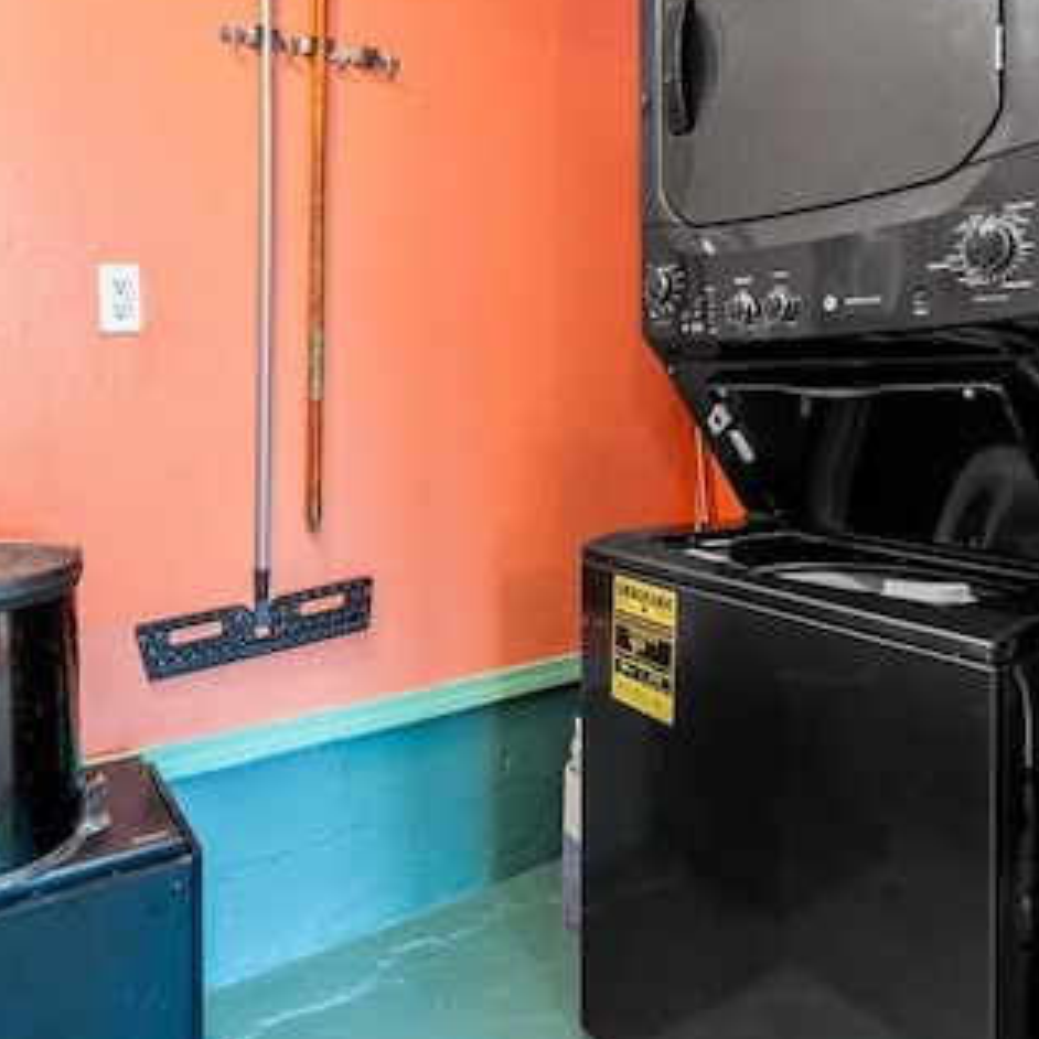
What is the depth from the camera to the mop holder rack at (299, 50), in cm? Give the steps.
Edges: (219, 30), (401, 67)
Real span parallel to the image plane: about 38.4 cm
Span in the image = sqrt((401 - 219)^2 + (67 - 30)^2) = 186 px
Focal length: about 930 px
Distance = focal length * real span / span in the image = 930 * 38.4 / 186 = 192.0 cm
